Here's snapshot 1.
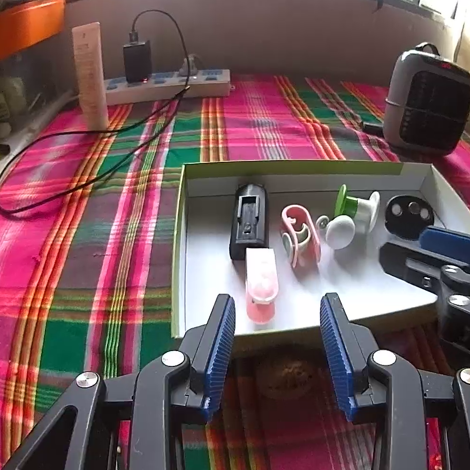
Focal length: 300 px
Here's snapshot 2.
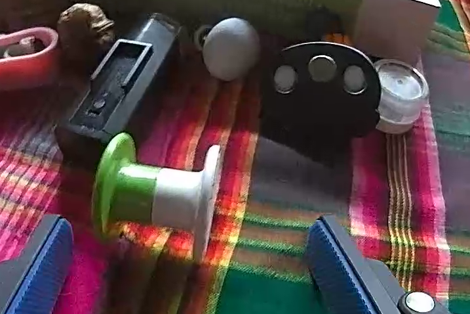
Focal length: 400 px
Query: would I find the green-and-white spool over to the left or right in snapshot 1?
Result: right
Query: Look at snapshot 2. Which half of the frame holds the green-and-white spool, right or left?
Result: left
